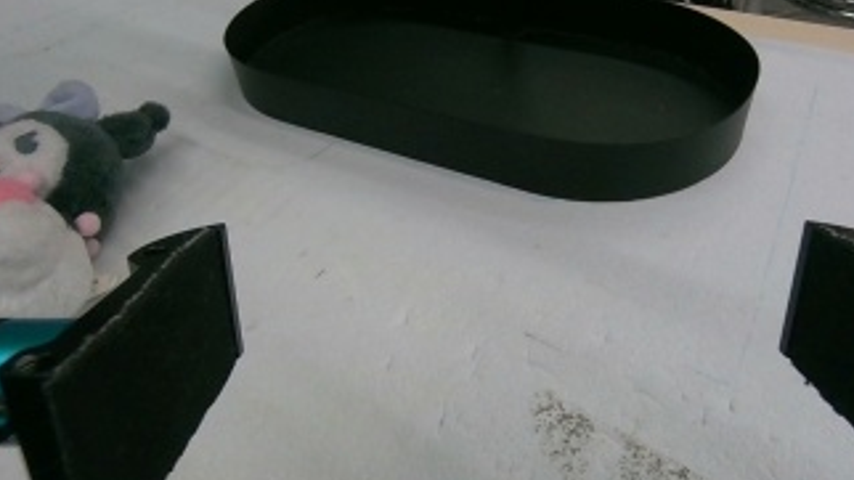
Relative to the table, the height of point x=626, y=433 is 0 mm.
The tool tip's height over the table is 81 mm.
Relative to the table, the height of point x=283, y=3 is 23 mm.
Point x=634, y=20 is 19 mm above the table.
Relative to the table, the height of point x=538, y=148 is 24 mm.
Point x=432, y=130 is 20 mm above the table.
